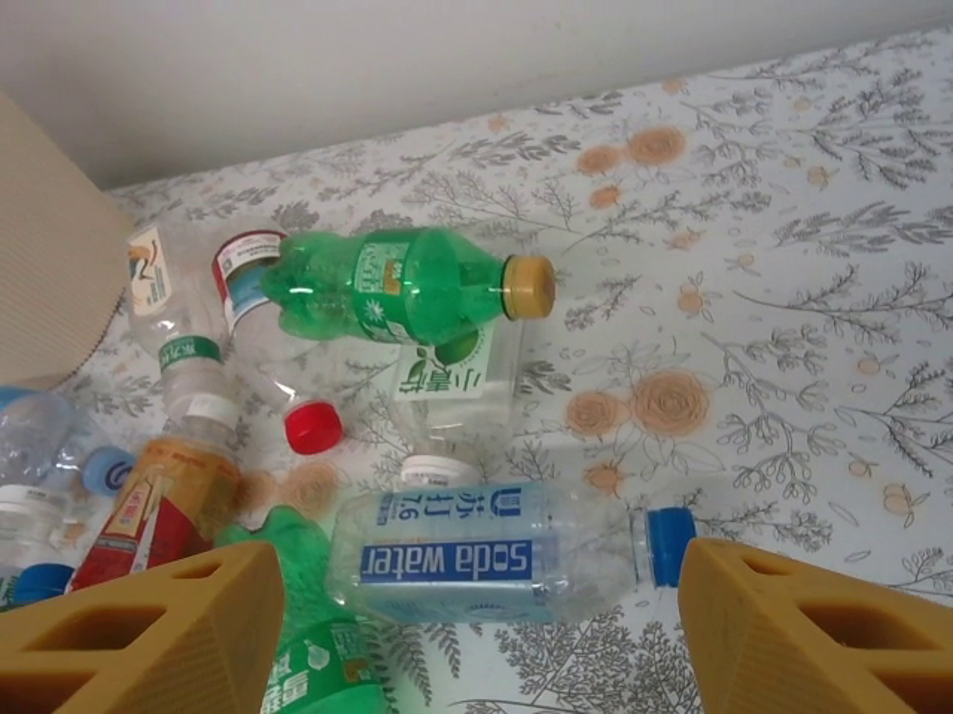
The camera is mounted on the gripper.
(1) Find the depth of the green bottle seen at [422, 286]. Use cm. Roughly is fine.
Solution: The camera is 28 cm from the green bottle seen at [422, 286].
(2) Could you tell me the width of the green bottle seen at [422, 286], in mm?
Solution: Somewhere near 57 mm.
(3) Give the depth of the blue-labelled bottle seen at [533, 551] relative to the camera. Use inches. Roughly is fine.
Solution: Maybe 9 in.
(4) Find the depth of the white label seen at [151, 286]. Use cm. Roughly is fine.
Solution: Depth: 41 cm.
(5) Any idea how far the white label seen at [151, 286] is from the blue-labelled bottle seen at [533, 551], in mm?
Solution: 335 mm or so.
